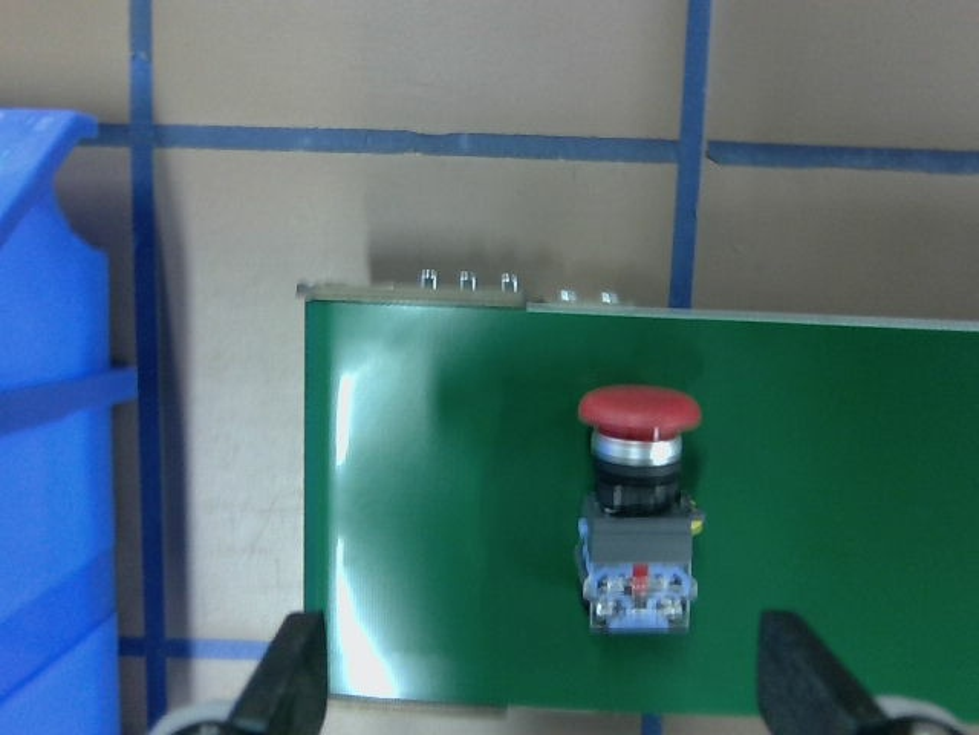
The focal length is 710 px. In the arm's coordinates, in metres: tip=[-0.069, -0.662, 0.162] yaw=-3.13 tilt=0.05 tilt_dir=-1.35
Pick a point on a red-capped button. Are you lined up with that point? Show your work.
Red-capped button: pixel (623, 412)
Where the gripper would land: (533, 511)
Offset right in the picture ≈ 0.031 m
Offset up in the picture ≈ 0.038 m
Picture right, in the arm's axes = (cos(yaw), sin(yaw)) = (cos(-3.13), sin(-3.13)) = (-1.000, -0.012)
Picture up, in the arm's axes = (-sin(yaw), cos(yaw)) = (0.012, -1.000)
Move = offset right * picture right + offset up * picture up = 0.031 * (-1.000, -0.012) + 0.038 * (0.012, -1.000) = (-0.031, -0.038) m
New position = tip + move = (-0.069, -0.662) + (-0.031, -0.038) = (-0.100, -0.700) m
Distance to move = sqrt((-0.031)^2 + (-0.038)^2) = 0.049 m
Lined up (within 0.02 m)? 0.049 >= 0.02, so no
